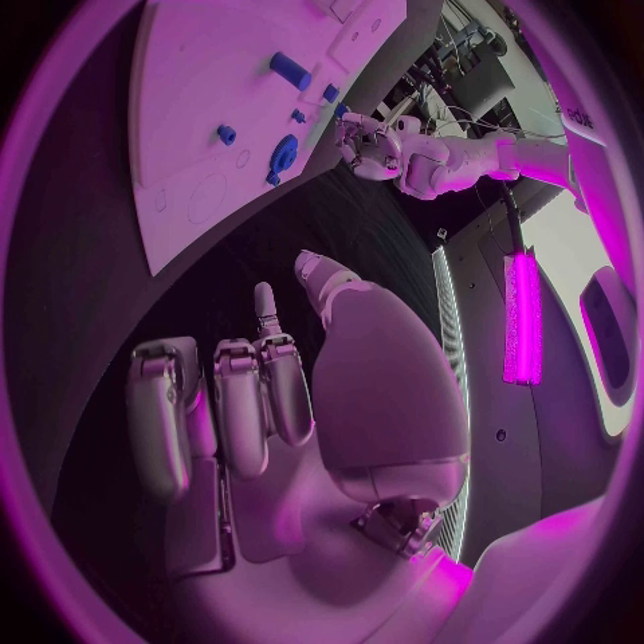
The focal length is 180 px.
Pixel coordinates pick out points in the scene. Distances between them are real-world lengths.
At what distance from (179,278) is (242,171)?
0.595ft

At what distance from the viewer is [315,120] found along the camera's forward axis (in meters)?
0.26

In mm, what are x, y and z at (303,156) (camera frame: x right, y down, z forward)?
(-32, -308, 356)

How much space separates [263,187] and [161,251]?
21.5 centimetres

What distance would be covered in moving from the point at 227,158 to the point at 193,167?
5.0cm

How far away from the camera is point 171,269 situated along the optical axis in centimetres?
22.2

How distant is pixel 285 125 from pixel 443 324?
98.45 inches

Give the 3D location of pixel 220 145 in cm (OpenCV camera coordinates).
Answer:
(-10.1, -14.7, 13.9)

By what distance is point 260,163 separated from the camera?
0.768 feet

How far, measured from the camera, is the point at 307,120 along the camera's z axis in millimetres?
241

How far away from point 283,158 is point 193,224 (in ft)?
0.57

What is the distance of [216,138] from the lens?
5.09 inches

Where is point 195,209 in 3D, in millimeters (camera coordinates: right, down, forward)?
(-149, -109, 175)

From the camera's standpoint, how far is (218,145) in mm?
137

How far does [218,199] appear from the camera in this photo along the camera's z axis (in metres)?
0.20

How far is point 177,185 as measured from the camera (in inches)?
4.97

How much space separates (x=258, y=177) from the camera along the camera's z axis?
0.26 metres

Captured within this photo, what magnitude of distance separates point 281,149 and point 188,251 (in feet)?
0.66
